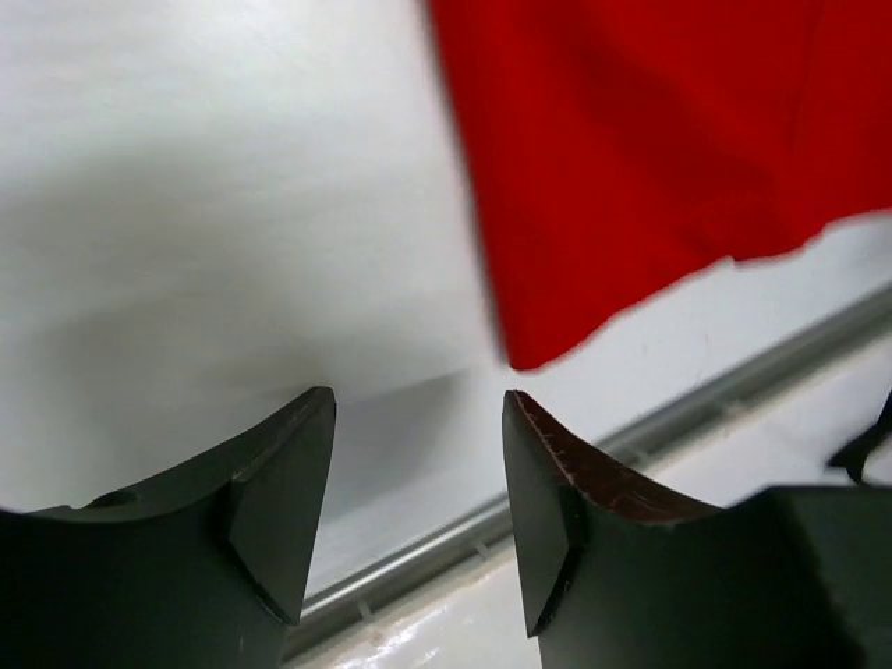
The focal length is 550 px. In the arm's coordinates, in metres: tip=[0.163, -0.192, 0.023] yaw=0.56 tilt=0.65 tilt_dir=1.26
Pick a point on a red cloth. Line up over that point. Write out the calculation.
Red cloth: pixel (651, 140)
Spot straight below the gripper: (395, 379)
Gap right in the picture ≈ 0.085 m
Gap up in the picture ≈ 0.061 m
Picture right, in the arm's axes = (cos(yaw), sin(yaw)) = (cos(0.56), sin(0.56)) = (0.847, 0.531)
Picture up, in the arm's axes = (-sin(yaw), cos(yaw)) = (-0.531, 0.847)
Move = gap right · picture right + gap up · picture up = 0.085 · (0.847, 0.531) + 0.061 · (-0.531, 0.847) = (0.040, 0.097) m
Goal = tip + move = (0.163, -0.192) + (0.040, 0.097) = (0.203, -0.095) m
Length of the move = √(0.040² + 0.097²) = 0.105 m
Already lined up (within 0.02 m)? 0.105 ≥ 0.02, so no
